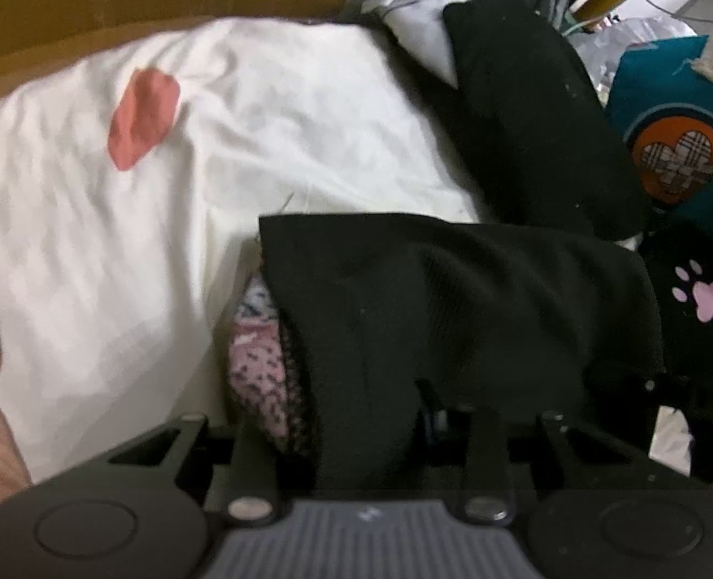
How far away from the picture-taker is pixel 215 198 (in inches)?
8.14

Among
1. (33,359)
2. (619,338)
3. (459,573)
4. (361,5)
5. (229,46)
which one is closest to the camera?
(459,573)

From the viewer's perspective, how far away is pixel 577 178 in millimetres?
276

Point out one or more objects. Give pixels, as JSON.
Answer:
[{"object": "pink patterned cloth", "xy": [258, 373]}, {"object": "black knit garment", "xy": [454, 302]}]

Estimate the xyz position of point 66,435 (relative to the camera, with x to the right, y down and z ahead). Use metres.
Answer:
(-0.128, 0.064, 0.135)

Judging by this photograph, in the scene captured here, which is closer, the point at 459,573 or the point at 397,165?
the point at 459,573

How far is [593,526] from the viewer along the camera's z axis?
48 millimetres

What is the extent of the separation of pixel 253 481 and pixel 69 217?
0.181m

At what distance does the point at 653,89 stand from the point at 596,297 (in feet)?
1.165

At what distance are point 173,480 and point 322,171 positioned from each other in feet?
0.688

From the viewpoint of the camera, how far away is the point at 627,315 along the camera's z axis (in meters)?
0.199

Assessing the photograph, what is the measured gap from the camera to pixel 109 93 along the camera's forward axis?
0.652 ft

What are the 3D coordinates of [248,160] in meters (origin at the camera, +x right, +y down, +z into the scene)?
(-0.064, -0.076, 0.223)

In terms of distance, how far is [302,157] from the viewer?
240 mm

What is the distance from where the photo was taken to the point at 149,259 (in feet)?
0.591

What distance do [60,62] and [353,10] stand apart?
0.271 meters

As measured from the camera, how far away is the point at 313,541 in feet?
0.172

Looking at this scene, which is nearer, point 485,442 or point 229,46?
point 485,442
